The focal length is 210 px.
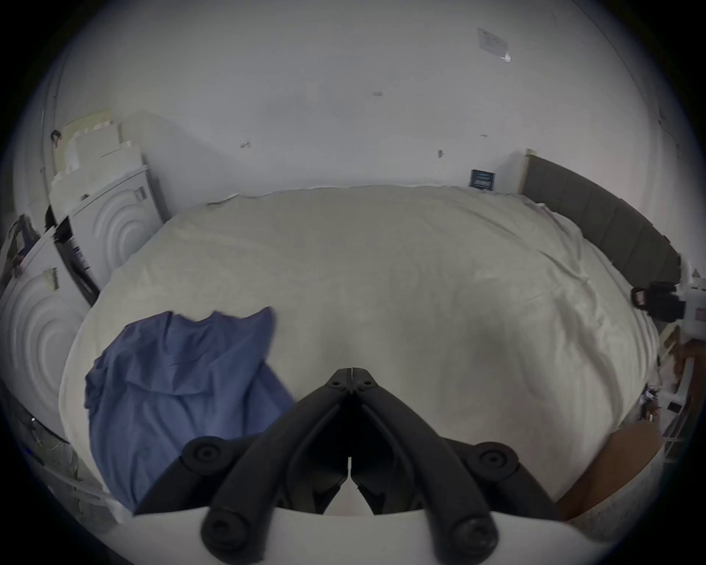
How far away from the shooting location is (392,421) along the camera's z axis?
0.206 ft

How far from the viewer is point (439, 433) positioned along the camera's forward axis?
190mm

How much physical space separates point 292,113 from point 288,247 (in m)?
0.741

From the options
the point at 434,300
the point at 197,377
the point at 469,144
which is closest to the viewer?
the point at 197,377

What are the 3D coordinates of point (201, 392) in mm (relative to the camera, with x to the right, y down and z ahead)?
(-207, 149, 210)

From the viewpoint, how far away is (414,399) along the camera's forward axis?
0.739ft

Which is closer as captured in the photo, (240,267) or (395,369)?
(395,369)

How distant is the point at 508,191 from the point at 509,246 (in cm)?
91.9

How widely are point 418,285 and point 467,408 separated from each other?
23.0 centimetres

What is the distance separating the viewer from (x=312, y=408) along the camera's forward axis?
2.82 inches

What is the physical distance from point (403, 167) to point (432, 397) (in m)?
1.033

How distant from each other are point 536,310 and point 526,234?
0.397 m

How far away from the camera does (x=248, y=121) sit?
2.318ft

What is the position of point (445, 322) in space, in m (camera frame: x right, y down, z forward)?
(0.149, 0.063, 0.311)

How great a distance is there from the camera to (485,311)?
323 mm

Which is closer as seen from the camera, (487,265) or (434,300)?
(434,300)

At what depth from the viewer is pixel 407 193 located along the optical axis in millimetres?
791

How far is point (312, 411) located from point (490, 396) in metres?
0.268

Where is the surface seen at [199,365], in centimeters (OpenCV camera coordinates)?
(-22.9, 12.3, 24.0)

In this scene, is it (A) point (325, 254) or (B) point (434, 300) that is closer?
(B) point (434, 300)

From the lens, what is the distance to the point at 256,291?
1.199 feet

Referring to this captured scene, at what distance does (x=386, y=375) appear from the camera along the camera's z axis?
250 mm

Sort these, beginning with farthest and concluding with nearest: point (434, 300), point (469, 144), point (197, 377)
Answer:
point (469, 144) → point (434, 300) → point (197, 377)
